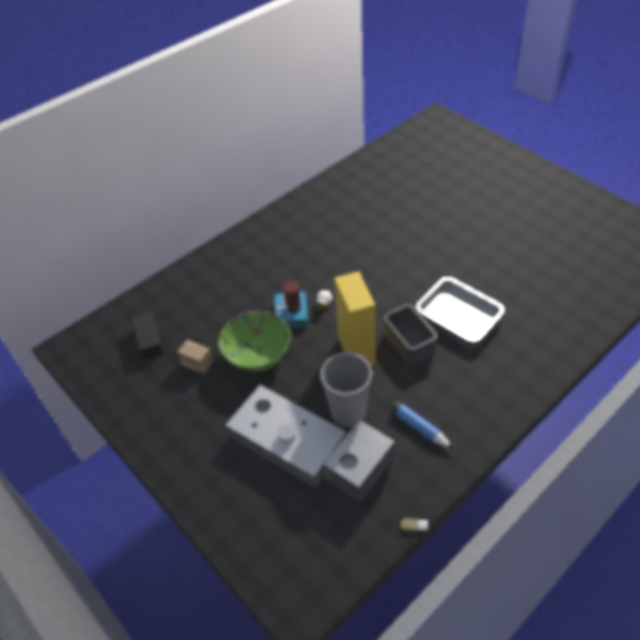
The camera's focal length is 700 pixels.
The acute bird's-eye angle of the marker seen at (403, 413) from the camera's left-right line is 44 degrees.
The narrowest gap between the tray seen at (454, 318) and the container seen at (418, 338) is 1.3 cm.
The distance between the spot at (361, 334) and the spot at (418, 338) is 13.8 cm.
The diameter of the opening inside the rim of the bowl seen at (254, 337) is 11.0 cm.
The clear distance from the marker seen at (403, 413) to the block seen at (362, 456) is 5.4 cm.
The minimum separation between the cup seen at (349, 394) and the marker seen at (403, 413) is 3.7 cm.
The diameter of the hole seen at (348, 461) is 2.5 cm.
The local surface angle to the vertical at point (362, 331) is 0 degrees.
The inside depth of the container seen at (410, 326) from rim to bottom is 3.7 cm.
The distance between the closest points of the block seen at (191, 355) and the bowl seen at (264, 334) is 2.0 cm.
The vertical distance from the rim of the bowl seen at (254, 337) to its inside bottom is 4.0 cm.
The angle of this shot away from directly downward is 40 degrees.
